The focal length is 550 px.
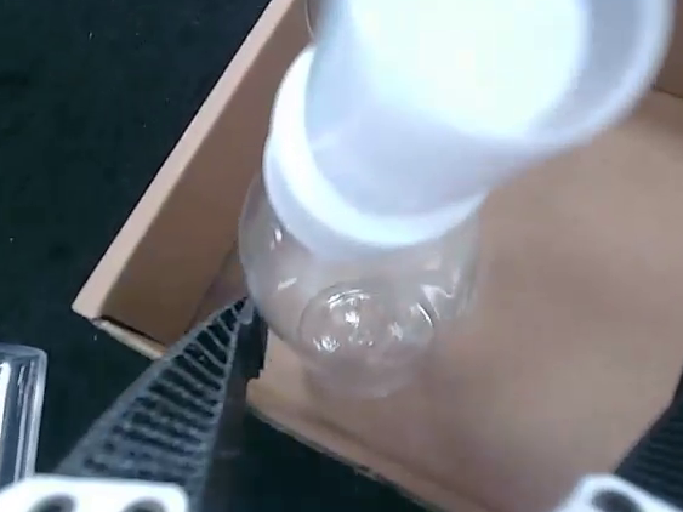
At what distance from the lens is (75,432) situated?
0.17m

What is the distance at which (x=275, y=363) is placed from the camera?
172 millimetres

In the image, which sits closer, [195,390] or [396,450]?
[195,390]

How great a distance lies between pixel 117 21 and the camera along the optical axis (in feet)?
0.76

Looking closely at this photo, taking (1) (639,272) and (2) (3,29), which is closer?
(1) (639,272)

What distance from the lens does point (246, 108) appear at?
0.14 meters

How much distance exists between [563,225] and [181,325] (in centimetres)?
12.5

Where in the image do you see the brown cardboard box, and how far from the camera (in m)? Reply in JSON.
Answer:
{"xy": [200, 189], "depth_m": 0.139}

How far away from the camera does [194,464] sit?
8.1 centimetres

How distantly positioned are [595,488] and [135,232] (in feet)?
0.33

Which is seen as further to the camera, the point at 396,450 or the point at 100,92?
the point at 100,92

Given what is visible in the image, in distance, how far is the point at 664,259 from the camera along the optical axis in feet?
0.58

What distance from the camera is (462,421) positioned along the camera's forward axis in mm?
164

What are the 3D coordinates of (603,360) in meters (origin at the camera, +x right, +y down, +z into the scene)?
(0.078, 0.031, 0.166)

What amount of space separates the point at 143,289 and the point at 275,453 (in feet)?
0.21

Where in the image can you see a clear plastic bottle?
(365, 317)

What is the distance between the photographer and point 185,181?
5.15 inches

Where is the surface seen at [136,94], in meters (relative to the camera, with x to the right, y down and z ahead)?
(-0.082, -0.065, 0.218)

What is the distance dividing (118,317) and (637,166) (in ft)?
0.55
